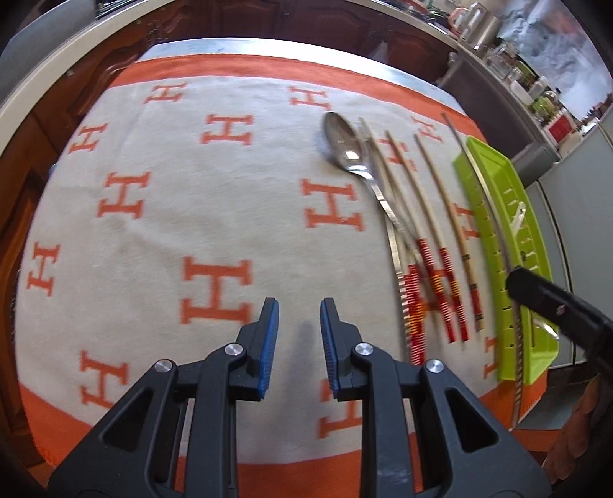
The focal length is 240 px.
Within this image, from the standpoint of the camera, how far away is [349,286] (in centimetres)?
16.1

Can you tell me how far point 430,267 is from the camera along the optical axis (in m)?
0.169

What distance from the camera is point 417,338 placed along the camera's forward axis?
15.1 cm

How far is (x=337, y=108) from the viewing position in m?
0.239

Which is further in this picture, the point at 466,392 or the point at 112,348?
the point at 112,348

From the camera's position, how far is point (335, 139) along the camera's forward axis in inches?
7.66

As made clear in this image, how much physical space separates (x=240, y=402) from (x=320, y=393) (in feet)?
0.166

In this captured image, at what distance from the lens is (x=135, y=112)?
0.606 feet

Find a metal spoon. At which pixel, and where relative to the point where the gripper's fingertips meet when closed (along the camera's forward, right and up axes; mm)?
(345,147), offset (66, 40, 118)

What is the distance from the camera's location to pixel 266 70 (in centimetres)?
25.0

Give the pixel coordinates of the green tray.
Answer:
(536, 245)

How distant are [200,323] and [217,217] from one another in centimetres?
7.4

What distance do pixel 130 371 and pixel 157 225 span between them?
0.105 m

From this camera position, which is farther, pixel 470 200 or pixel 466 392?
pixel 470 200

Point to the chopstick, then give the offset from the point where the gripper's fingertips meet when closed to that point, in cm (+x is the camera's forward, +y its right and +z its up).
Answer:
(494, 214), offset (6.1, 21.2, 6.4)

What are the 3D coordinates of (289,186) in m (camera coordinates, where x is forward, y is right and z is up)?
(0.183, -0.009, 0.043)

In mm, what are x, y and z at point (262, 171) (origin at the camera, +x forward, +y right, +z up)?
(183, -30, 57)

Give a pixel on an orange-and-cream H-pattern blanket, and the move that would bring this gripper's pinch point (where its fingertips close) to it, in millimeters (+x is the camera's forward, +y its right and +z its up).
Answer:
(165, 214), offset (22, -99, 54)

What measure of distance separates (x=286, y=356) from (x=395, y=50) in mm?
1136

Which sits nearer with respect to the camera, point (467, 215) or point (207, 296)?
point (207, 296)

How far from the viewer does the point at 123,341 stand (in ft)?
0.367
